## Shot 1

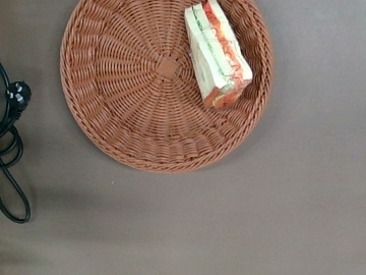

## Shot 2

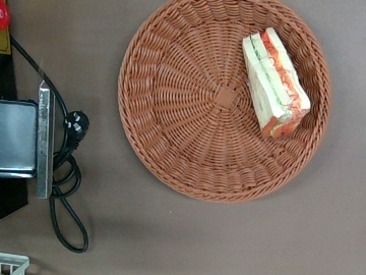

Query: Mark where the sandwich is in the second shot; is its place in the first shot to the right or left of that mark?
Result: left
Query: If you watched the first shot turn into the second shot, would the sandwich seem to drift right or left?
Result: right
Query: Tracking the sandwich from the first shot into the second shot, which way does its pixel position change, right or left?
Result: right
